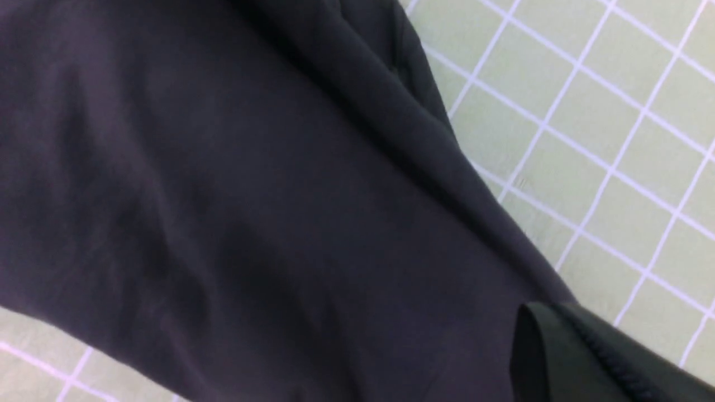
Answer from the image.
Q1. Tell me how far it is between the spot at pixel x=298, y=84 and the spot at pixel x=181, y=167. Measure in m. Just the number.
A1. 0.069

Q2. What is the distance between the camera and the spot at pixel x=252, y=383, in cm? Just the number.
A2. 24.6

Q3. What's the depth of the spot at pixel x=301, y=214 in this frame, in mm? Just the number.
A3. 252

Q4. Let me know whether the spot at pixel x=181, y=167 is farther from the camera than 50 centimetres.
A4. no

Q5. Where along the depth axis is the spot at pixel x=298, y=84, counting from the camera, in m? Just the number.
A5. 0.250

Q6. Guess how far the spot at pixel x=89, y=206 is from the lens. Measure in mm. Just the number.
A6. 238

